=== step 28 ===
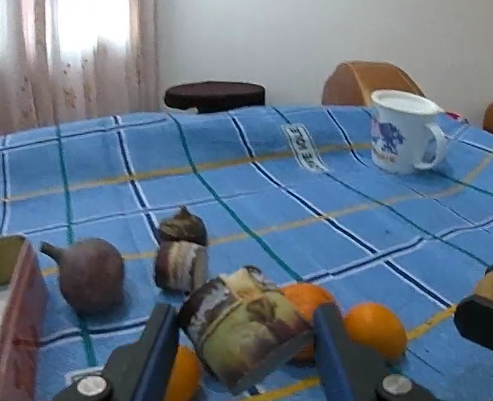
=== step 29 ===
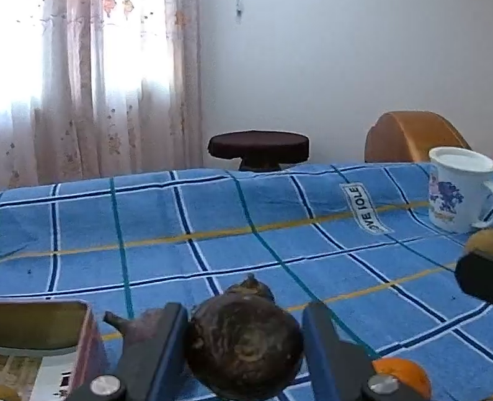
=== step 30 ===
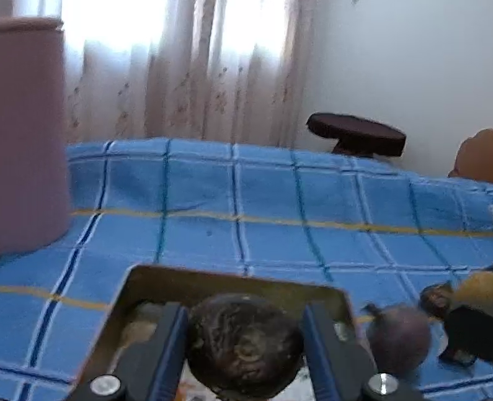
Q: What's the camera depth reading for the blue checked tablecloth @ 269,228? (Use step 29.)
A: Its depth is about 18.0 in.
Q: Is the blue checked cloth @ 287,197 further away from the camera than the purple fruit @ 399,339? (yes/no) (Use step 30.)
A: yes
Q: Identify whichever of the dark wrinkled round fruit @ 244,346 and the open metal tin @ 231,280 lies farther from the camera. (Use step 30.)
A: The open metal tin, by depth.
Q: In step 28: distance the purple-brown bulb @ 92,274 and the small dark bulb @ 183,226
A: Best guess: 4.1 in.
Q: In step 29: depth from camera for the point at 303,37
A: About 94.9 in.
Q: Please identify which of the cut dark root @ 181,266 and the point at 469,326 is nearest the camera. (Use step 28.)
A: The point at 469,326 is in front.
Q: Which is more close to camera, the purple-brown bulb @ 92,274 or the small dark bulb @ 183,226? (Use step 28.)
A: The purple-brown bulb is closer to the camera.
